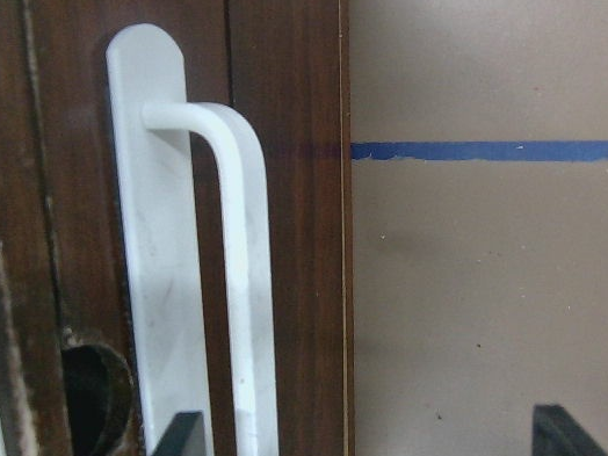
<question>Which side of the fingers is the handle @ (153, 115) on, and how far over?</question>
<answer>2.3 inches to the left.</answer>
<question>you need to point at the handle @ (153, 115) - up or down in your camera picture?</question>
<answer>Up.</answer>
<question>Depth estimate for the handle @ (153, 115), please.</question>
<answer>5.7 inches.</answer>
